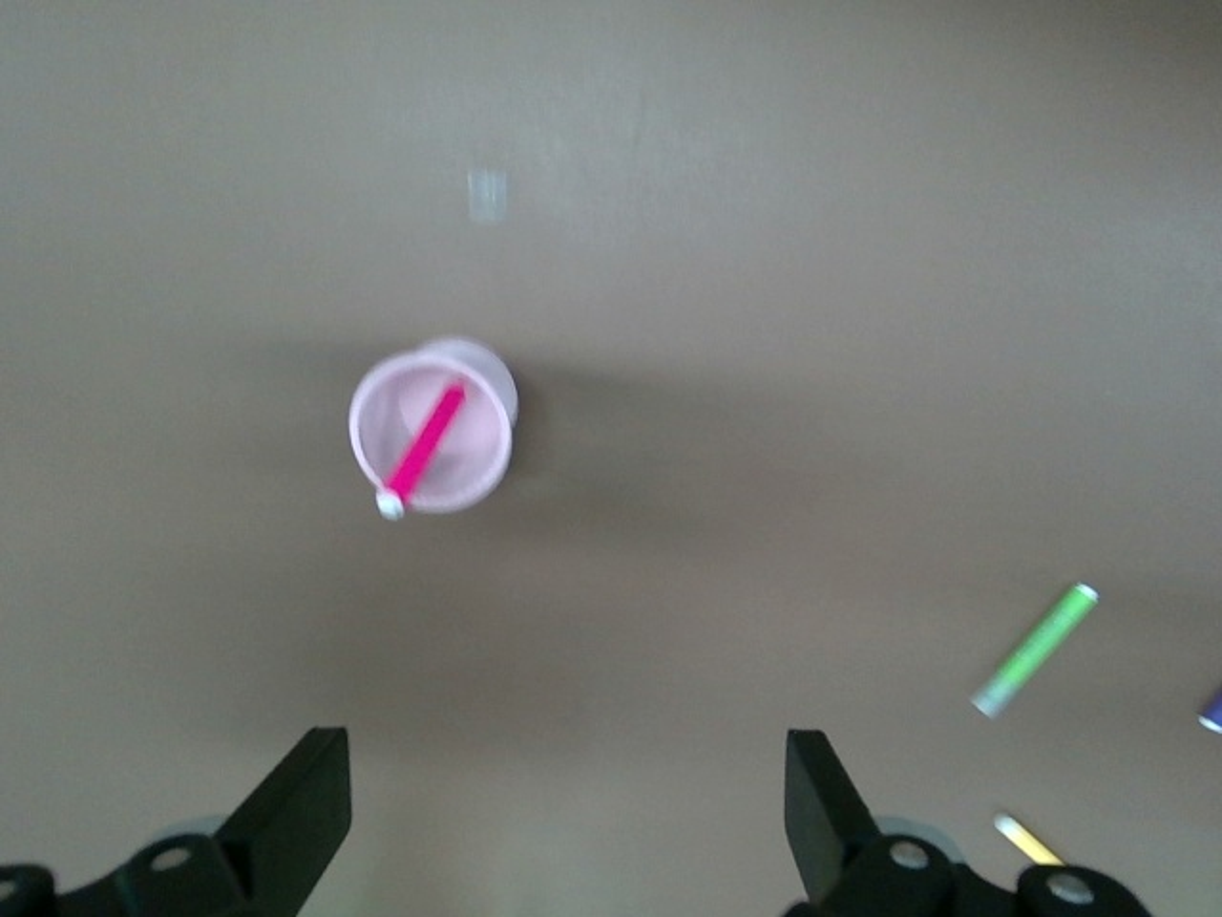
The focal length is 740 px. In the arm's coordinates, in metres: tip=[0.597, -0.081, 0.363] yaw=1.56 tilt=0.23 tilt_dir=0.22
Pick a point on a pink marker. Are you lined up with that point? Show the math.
Pink marker: at (396, 491)
Going straight down, the gripper lands at: (572, 390)
Error right in the picture ≈ -0.102 m
Error up in the picture ≈ -0.031 m
Picture right, in the arm's axes = (cos(yaw), sin(yaw)) = (cos(1.56), sin(1.56)) = (0.011, 1.000)
Picture up, in the arm's axes = (-sin(yaw), cos(yaw)) = (-1.000, 0.011)
Move = error right × picture right + error up × picture up = -0.102 × (0.011, 1.000) + (-0.031) × (-1.000, 0.011) = (0.030, -0.102) m
Target = tip + move = (0.597, -0.081) + (0.030, -0.102) = (0.627, -0.183) m
Distance to move = √(0.030² + (-0.102)²) = 0.106 m
Lined up (within 0.02 m)? 0.106 ≥ 0.02, so no
